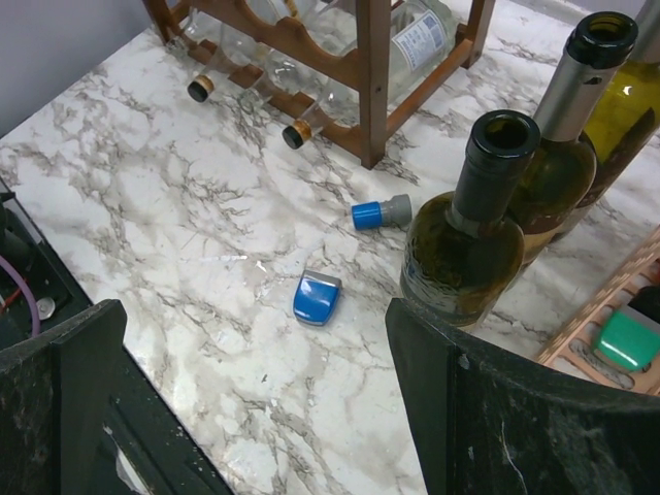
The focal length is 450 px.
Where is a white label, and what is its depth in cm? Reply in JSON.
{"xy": [420, 40], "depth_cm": 52.9}
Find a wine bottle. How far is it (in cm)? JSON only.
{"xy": [462, 257], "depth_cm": 26.9}
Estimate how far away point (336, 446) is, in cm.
42.4
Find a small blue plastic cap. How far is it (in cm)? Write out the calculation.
Pixel: (317, 294)
Endpoints: (308, 323), (323, 274)
Apparent size = √((323 - 308)² + (323 - 274)²) = 51 px
True size ≈ 5.4 cm
Distance = focal length × true size / apparent size = 450 × 5.4 / 51 = 47.6 cm
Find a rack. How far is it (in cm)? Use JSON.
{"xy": [359, 71], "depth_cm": 42.8}
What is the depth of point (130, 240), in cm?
57.5
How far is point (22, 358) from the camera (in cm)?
9.2
